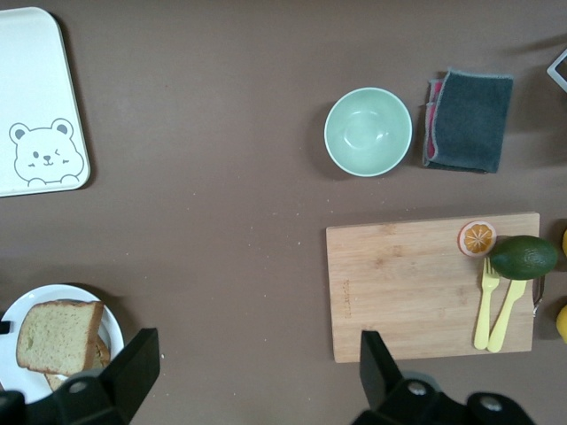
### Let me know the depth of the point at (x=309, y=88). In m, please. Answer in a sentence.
The range from the camera to the point at (x=309, y=88) is 0.511 m.

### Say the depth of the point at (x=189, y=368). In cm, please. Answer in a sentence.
The range from the camera to the point at (x=189, y=368) is 61.3 cm.

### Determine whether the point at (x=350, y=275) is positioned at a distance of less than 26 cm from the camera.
No

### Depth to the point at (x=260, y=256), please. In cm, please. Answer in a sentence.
The distance between the lens and the point at (x=260, y=256) is 56.5 cm.

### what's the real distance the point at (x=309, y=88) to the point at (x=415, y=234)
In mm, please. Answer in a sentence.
The point at (x=309, y=88) and the point at (x=415, y=234) sit about 275 mm from each other.

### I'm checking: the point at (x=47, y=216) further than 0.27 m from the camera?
Yes

